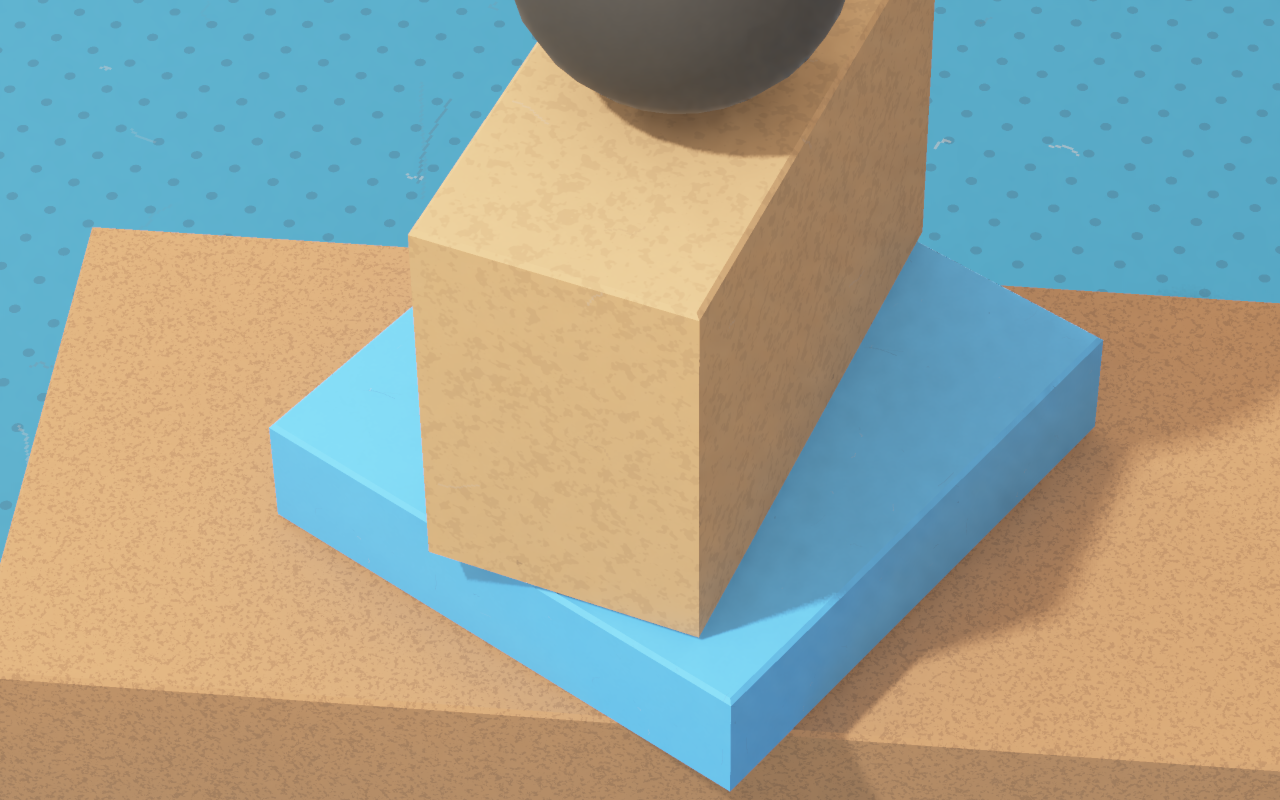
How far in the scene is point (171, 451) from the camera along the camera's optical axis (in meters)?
0.78

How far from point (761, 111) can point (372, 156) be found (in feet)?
0.83

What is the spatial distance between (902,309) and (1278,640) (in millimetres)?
89

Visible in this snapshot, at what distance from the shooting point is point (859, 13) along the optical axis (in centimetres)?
70.9

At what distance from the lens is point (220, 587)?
756mm

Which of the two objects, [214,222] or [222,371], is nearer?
[222,371]

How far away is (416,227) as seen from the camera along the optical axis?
0.67 m

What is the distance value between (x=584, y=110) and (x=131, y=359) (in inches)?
5.46

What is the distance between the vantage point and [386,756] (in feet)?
2.45

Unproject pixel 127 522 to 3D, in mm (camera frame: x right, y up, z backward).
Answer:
(-92, -22, -767)

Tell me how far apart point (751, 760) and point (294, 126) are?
0.27 meters

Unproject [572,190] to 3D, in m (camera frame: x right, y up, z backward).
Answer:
(-0.011, 0.033, -0.680)

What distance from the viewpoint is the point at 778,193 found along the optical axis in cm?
68.2

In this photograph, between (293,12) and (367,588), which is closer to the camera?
(367,588)

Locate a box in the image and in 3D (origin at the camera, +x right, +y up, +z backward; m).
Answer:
(657,312), at (0.003, 0.014, -0.663)

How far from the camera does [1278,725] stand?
0.73 metres

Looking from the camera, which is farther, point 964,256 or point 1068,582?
point 964,256

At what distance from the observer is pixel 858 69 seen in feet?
2.32
